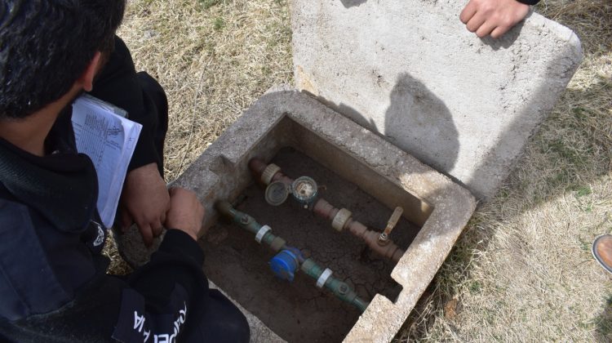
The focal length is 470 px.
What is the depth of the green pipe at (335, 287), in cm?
199.2
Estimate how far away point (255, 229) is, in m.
2.156
